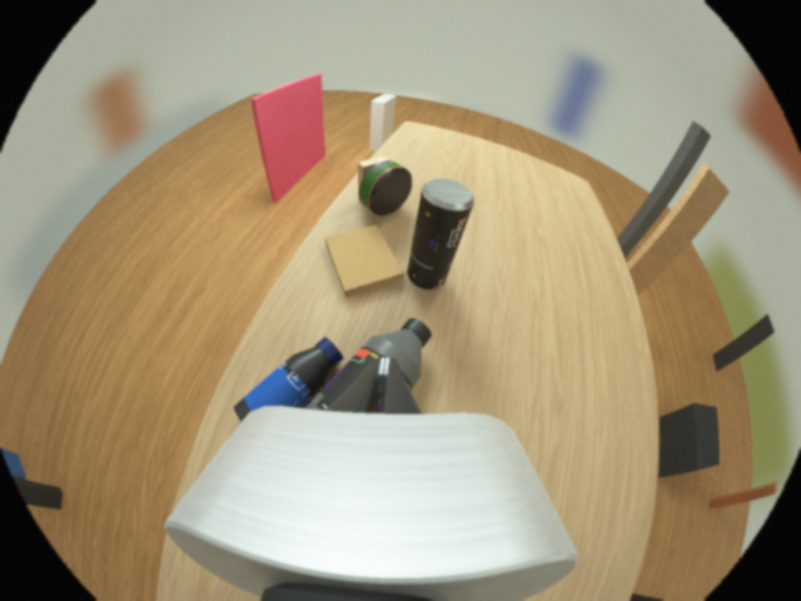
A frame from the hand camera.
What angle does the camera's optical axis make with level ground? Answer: 56 degrees
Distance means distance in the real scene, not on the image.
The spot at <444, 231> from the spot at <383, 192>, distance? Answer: 15.7 cm
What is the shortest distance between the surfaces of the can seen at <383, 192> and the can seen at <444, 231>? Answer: 9.7 cm
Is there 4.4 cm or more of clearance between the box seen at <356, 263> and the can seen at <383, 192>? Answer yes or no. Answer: no
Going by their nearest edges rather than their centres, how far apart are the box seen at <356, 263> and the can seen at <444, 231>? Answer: 0.6 cm
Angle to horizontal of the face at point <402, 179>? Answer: 90 degrees
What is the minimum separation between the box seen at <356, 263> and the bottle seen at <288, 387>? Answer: 6.7 cm
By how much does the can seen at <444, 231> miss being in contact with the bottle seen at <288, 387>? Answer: 13.0 cm
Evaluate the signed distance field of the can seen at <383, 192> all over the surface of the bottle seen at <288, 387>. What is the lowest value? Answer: 20.7 cm
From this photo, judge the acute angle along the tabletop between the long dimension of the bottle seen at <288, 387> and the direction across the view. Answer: 48 degrees
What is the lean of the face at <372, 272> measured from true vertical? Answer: 90 degrees
